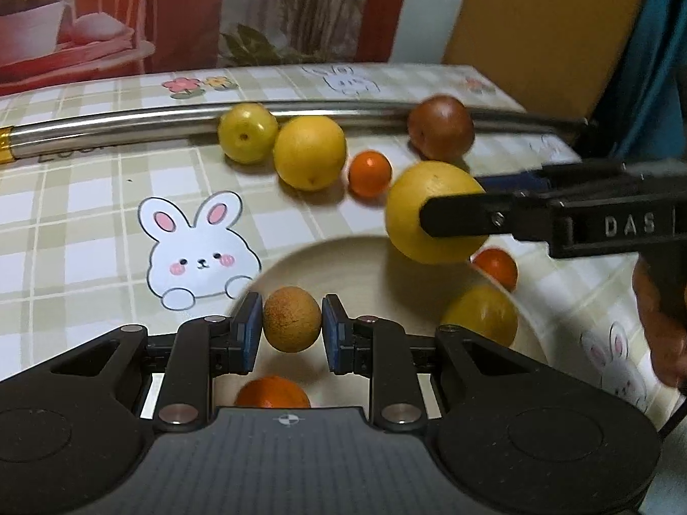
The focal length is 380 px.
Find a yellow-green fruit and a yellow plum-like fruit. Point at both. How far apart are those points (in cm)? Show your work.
Yellow-green fruit: at (482, 316), depth: about 17.9 cm
Yellow plum-like fruit: at (247, 133), depth: about 27.6 cm
Difference across the image: about 17.7 cm
Depth difference = 27.6 - 17.9 = 9.7 cm
Total distance = sqrt(difference across the image^2 + depth difference^2) = sqrt(17.7^2 + 9.7^2) = 20.2 cm
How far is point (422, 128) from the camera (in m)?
0.330
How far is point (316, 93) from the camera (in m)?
0.416
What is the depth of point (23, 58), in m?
0.445
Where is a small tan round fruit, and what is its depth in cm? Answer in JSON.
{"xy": [292, 318], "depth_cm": 13.8}
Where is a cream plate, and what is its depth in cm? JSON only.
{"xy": [348, 270], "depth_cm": 22.5}
